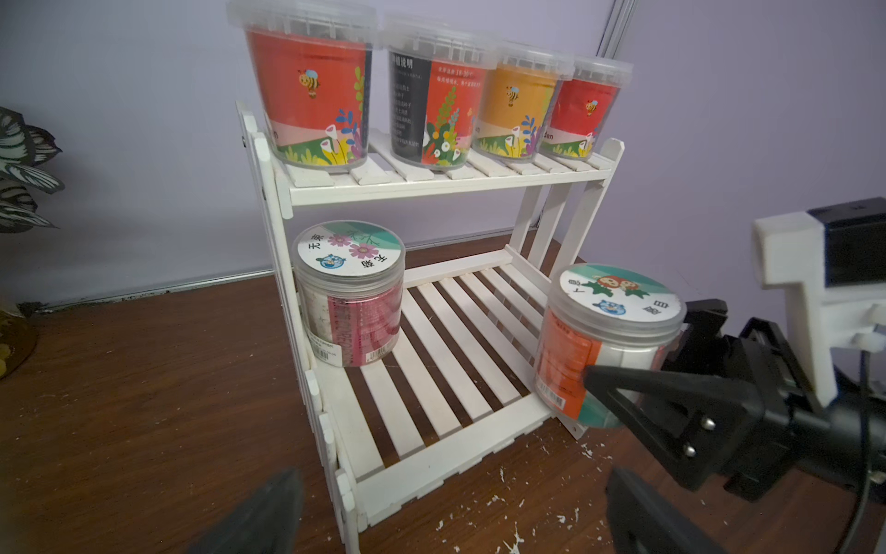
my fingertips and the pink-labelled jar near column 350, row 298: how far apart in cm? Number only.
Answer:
15.0
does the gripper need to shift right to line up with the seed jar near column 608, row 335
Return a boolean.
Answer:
True
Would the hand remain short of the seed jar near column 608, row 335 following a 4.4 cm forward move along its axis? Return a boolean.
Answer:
True
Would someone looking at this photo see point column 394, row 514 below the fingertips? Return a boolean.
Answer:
True
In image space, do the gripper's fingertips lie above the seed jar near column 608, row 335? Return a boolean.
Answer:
False
